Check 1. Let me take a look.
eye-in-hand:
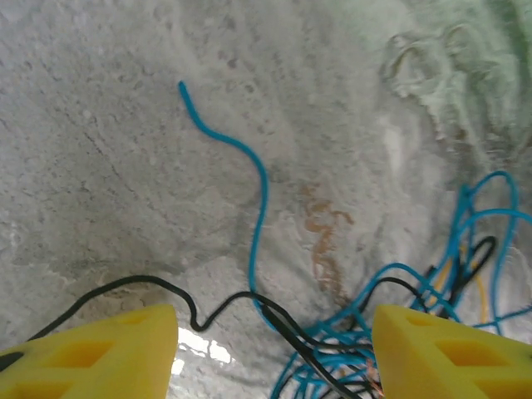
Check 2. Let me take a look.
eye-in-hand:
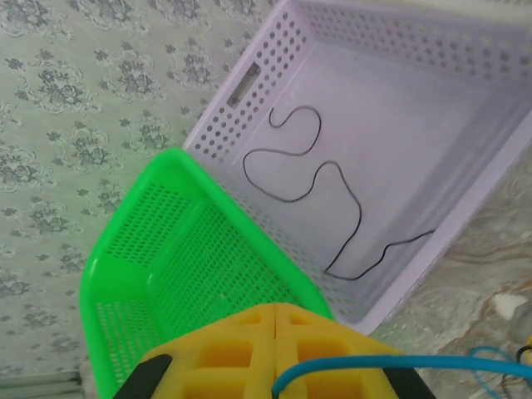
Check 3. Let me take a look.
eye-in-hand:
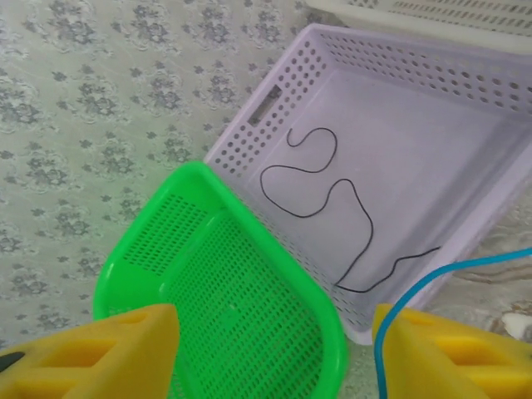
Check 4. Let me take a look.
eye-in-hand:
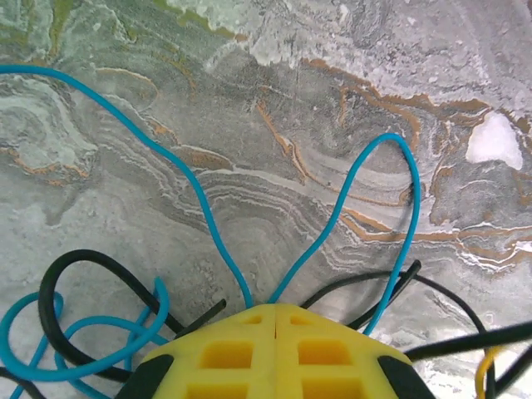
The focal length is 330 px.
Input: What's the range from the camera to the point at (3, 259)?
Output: 8.3 cm
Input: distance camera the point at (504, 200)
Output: 10.7 cm
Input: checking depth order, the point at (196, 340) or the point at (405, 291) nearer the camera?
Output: The point at (196, 340)
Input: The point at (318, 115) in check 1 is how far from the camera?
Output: 10.5 cm
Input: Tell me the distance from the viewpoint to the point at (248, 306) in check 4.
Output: 9.3 cm
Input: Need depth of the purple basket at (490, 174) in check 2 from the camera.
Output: 21.3 cm
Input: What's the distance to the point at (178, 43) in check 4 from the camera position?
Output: 8.9 cm
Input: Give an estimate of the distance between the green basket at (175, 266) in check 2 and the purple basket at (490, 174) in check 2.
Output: 42.3 cm
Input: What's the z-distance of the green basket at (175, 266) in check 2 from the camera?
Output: 49.8 cm
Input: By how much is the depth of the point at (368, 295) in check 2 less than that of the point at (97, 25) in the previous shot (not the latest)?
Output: 6.5 cm
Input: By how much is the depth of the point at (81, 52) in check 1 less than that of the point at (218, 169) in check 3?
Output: 40.3 cm
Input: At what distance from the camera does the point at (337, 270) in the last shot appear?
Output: 9.8 cm
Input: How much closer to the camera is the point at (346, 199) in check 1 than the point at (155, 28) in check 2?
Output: 28.8 cm
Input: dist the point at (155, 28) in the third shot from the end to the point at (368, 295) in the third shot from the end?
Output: 40.2 cm
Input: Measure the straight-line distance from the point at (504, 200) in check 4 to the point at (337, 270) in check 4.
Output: 6.1 cm
